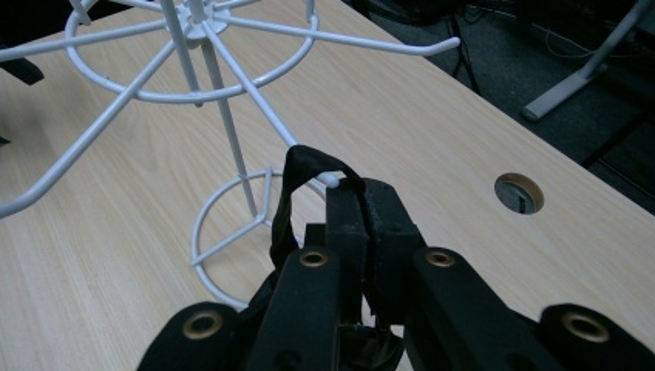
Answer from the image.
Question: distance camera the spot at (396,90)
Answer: 42.1 centimetres, roughly.

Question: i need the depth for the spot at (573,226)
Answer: Roughly 32.6 centimetres.

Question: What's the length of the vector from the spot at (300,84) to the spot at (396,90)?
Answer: Approximately 12.0 centimetres.

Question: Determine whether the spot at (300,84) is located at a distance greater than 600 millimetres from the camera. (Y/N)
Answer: N

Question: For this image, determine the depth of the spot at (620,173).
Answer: Depth: 121.9 centimetres.

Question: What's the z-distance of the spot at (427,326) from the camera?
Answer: Maybe 6.8 centimetres.

